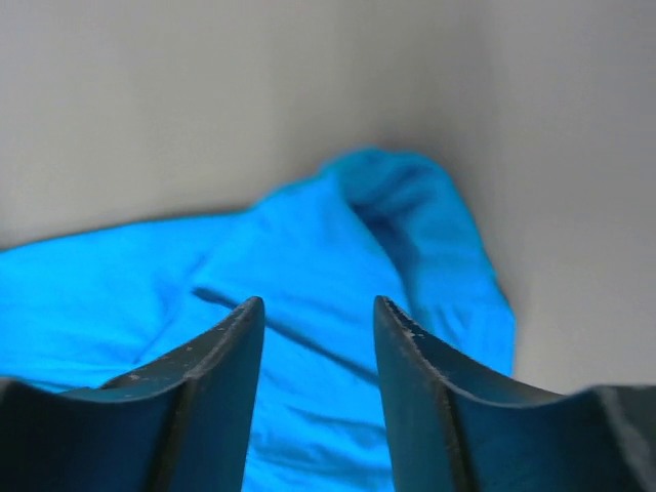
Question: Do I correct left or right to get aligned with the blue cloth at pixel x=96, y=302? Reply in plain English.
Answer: Left, no doubt.

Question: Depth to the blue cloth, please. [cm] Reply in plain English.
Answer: Roughly 28.4 centimeters.

